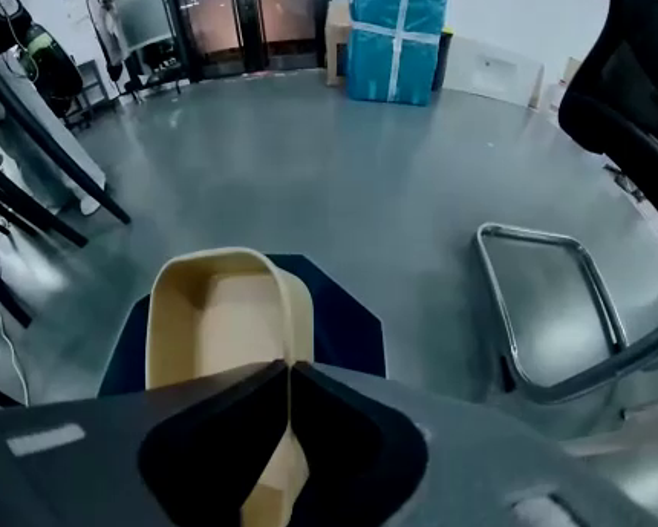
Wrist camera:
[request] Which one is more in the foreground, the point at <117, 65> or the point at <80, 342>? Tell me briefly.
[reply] Closer: the point at <80, 342>
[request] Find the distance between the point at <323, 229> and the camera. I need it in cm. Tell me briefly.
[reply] 63.0 centimeters from the camera.
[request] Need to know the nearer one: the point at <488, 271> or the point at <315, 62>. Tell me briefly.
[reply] I'd say the point at <488, 271>.
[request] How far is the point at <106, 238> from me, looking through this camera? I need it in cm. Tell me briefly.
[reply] 58.7 centimeters or so.
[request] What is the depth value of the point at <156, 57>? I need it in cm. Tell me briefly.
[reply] It's about 171.5 centimeters away.
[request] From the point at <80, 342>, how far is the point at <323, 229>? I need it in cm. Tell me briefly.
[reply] It's about 72.4 centimeters.
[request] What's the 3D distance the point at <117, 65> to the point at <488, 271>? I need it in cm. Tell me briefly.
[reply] Straight line: 356.6 centimeters.
